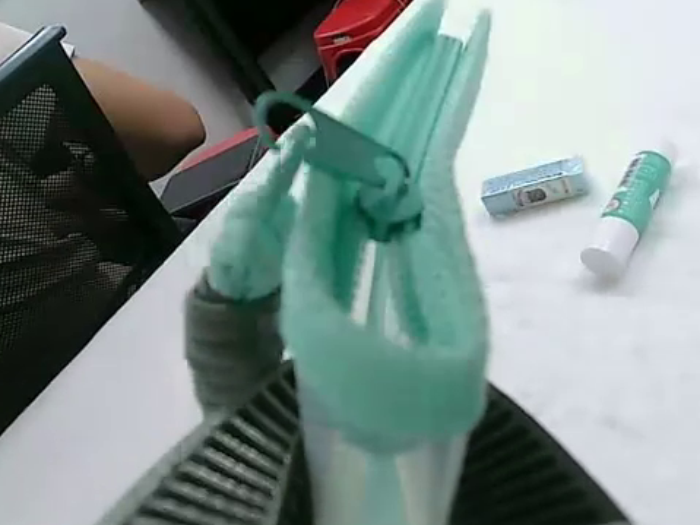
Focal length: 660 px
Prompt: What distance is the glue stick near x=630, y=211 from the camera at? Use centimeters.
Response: 29.9 centimeters

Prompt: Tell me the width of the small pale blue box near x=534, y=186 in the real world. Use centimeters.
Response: 2.1 centimeters

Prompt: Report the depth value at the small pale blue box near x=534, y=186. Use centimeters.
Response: 34.4 centimeters

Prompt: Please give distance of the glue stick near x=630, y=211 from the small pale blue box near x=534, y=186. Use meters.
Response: 0.059 meters

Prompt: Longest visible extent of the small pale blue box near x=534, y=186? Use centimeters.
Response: 5.6 centimeters

